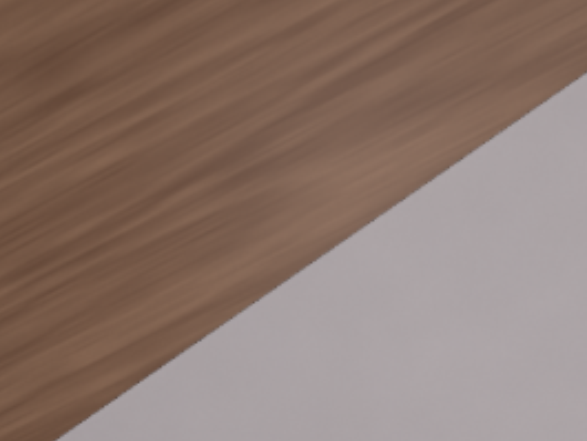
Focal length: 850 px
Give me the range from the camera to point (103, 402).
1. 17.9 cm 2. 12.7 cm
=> 1
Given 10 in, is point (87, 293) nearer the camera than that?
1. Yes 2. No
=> 1
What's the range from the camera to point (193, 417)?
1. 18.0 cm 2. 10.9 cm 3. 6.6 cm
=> 1
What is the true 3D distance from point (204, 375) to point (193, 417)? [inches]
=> 0.4 in
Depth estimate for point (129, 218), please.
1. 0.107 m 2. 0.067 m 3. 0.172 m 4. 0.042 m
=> 3
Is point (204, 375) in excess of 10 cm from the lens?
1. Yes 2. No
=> 1
